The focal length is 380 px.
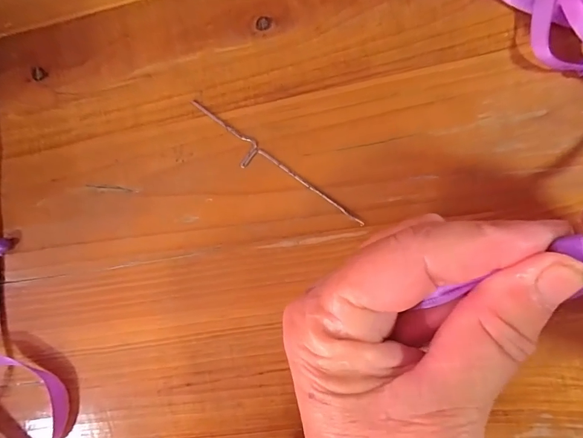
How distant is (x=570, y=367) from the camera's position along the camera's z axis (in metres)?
0.186

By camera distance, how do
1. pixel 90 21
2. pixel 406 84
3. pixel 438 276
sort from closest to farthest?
pixel 438 276 < pixel 406 84 < pixel 90 21

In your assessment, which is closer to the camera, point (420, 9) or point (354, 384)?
point (354, 384)

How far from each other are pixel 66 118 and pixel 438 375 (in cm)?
26.2

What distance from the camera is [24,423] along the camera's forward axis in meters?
0.255

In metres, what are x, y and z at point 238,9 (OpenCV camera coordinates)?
(-0.032, -0.126, 0.231)

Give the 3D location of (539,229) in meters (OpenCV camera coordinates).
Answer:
(0.069, 0.003, 0.101)

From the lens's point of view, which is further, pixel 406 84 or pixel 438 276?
pixel 406 84

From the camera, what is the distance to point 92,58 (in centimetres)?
25.1

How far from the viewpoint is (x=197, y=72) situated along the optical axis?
23.5cm

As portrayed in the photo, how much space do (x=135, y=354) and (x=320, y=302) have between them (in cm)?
17.0

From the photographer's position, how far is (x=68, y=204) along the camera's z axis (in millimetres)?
251

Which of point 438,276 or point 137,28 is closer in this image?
point 438,276

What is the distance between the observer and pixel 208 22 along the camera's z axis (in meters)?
0.239

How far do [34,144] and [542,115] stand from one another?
305 millimetres

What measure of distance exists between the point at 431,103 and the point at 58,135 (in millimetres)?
232

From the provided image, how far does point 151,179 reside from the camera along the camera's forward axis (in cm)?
23.9

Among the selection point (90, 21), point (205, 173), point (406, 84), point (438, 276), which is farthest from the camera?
point (90, 21)

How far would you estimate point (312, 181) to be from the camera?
0.702 ft

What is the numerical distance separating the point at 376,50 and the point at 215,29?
100mm

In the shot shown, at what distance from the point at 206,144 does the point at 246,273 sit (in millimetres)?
80

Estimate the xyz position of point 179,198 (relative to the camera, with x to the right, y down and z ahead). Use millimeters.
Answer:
(-67, -13, 234)

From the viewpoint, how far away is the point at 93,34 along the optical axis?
0.251 meters
